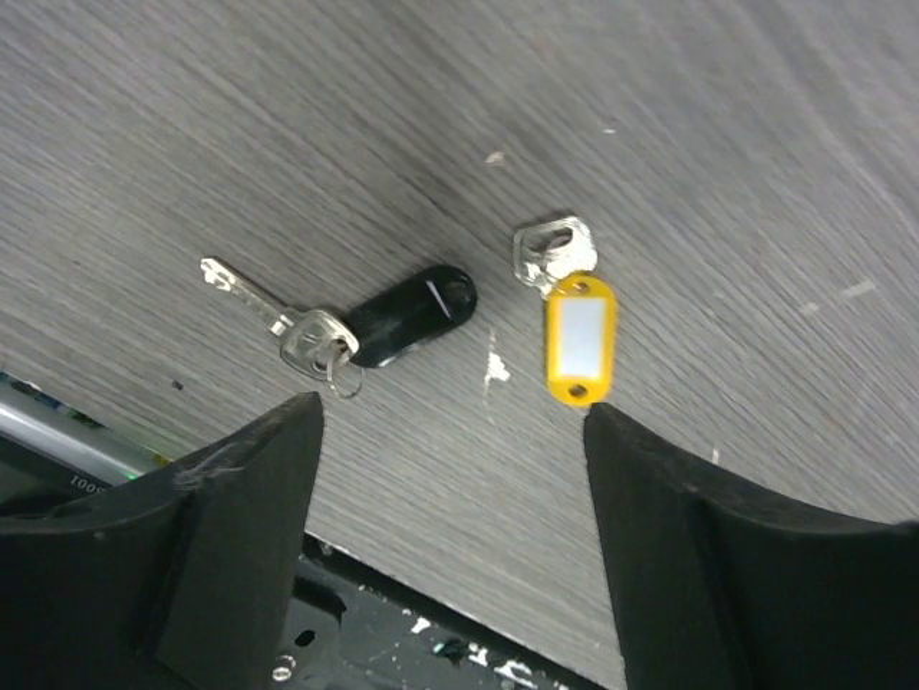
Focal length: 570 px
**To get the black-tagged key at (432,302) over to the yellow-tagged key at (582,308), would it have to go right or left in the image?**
right

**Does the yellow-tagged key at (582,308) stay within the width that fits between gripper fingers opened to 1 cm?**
nope

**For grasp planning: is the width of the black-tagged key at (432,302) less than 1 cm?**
nope

